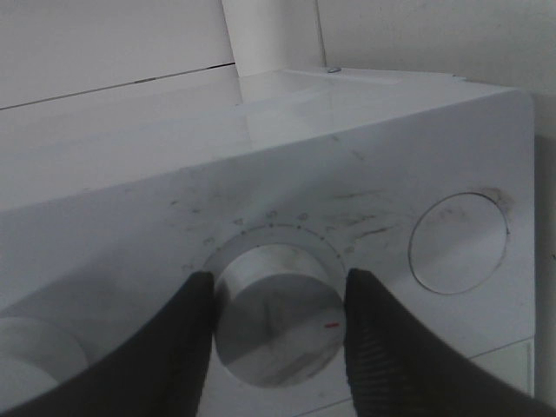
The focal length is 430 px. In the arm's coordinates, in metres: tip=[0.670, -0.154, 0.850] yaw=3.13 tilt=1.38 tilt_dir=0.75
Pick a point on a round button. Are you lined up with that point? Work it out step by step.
Round button: pixel (458, 239)
Going straight down, the gripper lands at: (278, 304)
Offset right in the picture ≈ -0.008 m (measured in the arm's xy plane; from this camera angle, the point appears right of the landing spot)
Offset up in the picture ≈ -0.011 m (measured in the arm's xy plane; from this camera angle, the point appears above the landing spot)
Picture right, in the arm's axes = (cos(yaw), sin(yaw)) = (cos(3.13), sin(3.13)) = (-1.000, 0.012)
Picture up, in the arm's axes = (-sin(yaw), cos(yaw)) = (-0.012, -1.000)
Move = offset right · picture right + offset up · picture up = -0.008 · (-1.000, 0.012) + (-0.011) · (-0.012, -1.000) = (0.008, 0.011) m
New position = tip + move = (0.670, -0.154) + (0.008, 0.011) = (0.678, -0.143) m
Distance to move = √(0.008² + 0.011²) = 0.014 m
Lined up (within 0.02 m)? 0.014 < 0.02, so yes
